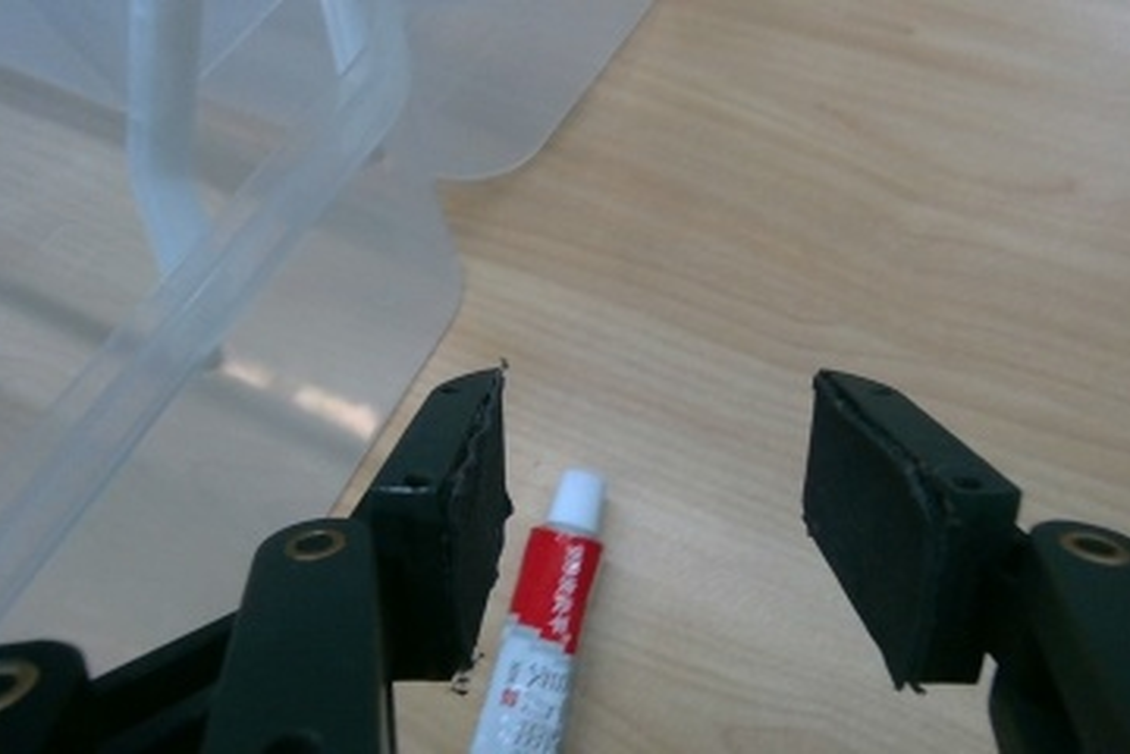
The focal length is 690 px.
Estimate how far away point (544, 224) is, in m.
0.253
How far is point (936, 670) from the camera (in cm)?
7.3
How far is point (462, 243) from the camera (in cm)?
25.1
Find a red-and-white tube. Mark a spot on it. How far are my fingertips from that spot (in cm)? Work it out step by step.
Where the fingertips would meet: pixel (652, 416), depth ≈ 11.2 cm
Red-and-white tube: pixel (522, 714), depth ≈ 16.8 cm
Forward = object depth − fingertip depth = 16.8 − 11.2 = 5.6 cm
Right of the fingertips ≈ -2.7 cm
Down from the fingertips ≈ 7.7 cm
Total distance = √(forward² + right² + down²) = √(5.6² + (-2.7)² + 7.7²) = 9.9 cm
